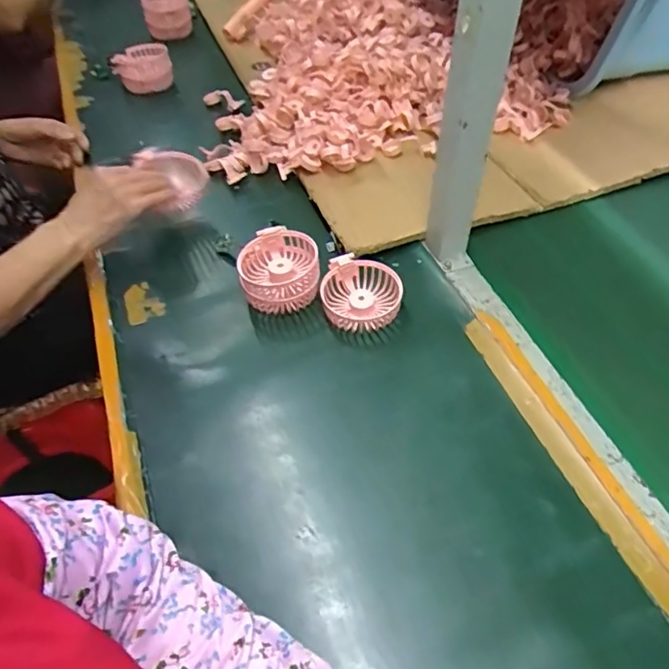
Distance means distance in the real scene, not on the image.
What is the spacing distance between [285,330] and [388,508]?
0.24 m

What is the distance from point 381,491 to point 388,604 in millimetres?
94

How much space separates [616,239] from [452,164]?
0.902 feet

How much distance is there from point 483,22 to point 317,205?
30.9 centimetres

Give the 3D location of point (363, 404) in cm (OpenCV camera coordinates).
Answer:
(2.9, 7.0, 55.0)

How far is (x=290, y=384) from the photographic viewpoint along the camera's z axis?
1.846 ft

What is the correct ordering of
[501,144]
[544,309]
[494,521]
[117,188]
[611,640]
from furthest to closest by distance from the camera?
[501,144] > [544,309] > [117,188] > [494,521] > [611,640]

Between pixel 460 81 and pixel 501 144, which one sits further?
pixel 501 144

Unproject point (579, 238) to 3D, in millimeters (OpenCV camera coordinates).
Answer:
(318, -124, 710)

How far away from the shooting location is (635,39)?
80.3cm

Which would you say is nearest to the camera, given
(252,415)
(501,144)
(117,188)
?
(252,415)

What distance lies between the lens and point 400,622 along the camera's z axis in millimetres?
423

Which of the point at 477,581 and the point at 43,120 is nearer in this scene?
the point at 477,581

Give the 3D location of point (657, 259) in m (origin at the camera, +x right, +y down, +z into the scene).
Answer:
(0.411, -0.095, 0.698)

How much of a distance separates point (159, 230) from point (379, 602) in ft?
1.67

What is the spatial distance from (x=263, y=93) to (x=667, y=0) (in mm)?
590

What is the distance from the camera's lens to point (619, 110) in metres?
0.84

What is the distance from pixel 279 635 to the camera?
1.299 feet

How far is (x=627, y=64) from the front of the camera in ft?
2.77

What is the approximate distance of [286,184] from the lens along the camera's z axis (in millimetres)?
776

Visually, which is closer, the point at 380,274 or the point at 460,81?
the point at 460,81

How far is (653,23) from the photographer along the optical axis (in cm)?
79.6

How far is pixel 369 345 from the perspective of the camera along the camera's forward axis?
23.90 inches
